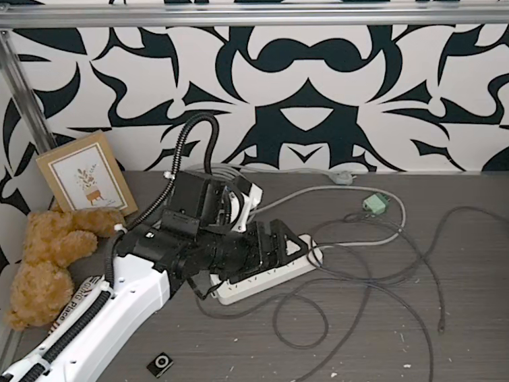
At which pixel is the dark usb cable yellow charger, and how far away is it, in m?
(373, 283), 1.030 m
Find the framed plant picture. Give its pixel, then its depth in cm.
(83, 174), 107.0 cm
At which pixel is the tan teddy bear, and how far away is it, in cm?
(55, 240), 99.0 cm
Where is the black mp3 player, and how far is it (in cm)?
(161, 363), 92.1 cm
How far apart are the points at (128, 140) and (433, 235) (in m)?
0.728
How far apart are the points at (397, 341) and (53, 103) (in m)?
0.875
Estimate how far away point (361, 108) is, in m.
1.125
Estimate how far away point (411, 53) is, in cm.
102.7
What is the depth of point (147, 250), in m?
0.573
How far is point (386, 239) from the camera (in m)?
1.107
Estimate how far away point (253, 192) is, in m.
0.758
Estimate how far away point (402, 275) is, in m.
1.050
